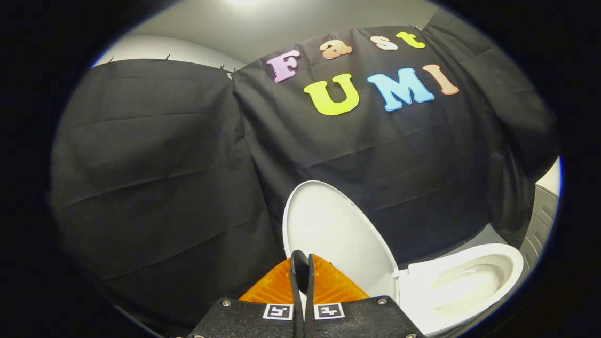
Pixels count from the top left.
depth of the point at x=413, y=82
It's about 79.4 cm away.
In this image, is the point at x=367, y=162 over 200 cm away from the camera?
No.
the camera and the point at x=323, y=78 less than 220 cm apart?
Yes.
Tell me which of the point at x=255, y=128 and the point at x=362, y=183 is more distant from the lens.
The point at x=255, y=128 is further.
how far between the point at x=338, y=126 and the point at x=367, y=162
approx 27.6 cm
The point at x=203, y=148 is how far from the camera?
82.1 cm from the camera.
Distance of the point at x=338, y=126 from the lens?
About 94.3 cm from the camera.
